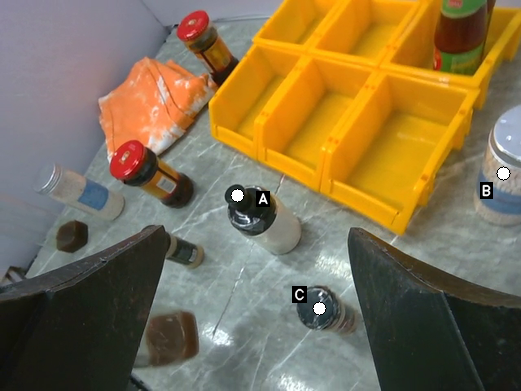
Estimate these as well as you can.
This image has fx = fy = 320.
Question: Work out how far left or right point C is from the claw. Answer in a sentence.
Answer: The left/right displacement of point C relative to the tool tip is 5.5 centimeters to the right.

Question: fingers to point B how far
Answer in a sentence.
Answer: The Euclidean distance from the gripper fingertips to point B is 24.7 centimeters.

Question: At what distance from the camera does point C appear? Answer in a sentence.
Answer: The range from the camera to point C is 30.3 centimeters.

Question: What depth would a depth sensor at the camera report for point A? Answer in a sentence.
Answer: From where the picture was taken, point A is about 35.1 centimeters away.

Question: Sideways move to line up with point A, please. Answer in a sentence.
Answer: Seen from the wrist camera, point A is offset from the fingertips by 2.8 centimeters to the left.

